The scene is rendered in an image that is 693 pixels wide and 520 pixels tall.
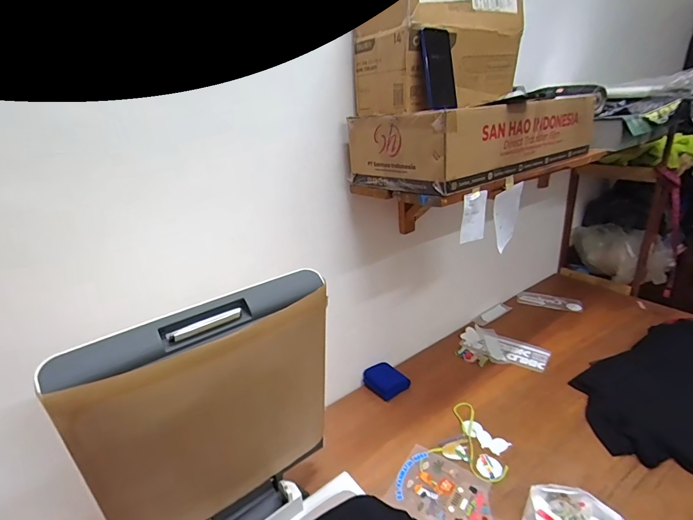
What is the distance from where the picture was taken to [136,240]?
739mm

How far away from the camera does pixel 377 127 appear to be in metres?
0.81

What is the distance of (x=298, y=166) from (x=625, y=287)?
1482 mm

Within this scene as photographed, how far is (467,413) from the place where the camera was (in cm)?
105.9

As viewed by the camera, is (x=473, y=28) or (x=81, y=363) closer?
(x=81, y=363)

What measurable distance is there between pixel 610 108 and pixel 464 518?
3.841 feet

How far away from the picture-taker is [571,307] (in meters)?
1.50

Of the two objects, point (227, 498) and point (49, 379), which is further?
point (227, 498)

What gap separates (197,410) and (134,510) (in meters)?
0.18

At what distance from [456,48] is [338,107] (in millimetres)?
276

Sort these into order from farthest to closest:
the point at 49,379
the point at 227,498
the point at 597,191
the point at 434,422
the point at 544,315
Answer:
the point at 597,191 > the point at 544,315 > the point at 434,422 > the point at 227,498 > the point at 49,379

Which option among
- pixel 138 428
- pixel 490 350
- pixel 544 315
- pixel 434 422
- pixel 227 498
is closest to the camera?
pixel 138 428

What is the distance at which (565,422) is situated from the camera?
3.394ft

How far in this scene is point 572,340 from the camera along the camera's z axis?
131.3 cm

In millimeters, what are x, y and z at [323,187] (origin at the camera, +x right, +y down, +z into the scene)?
(-54, -173, 907)

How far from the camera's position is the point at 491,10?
0.81m

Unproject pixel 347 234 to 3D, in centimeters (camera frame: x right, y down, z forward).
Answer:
(0.1, -6.9, 101.7)

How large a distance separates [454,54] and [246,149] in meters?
0.47

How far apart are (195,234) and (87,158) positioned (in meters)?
0.24

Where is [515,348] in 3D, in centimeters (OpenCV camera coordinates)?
(58.3, 30.5, 131.5)

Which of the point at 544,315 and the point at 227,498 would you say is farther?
the point at 544,315

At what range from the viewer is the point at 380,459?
0.96 metres

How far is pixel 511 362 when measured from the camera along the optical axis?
1253mm
